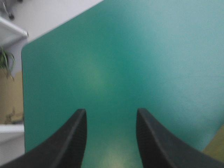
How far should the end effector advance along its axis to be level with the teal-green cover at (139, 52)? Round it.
Approx. 0.32 meters
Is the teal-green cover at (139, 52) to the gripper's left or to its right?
Right
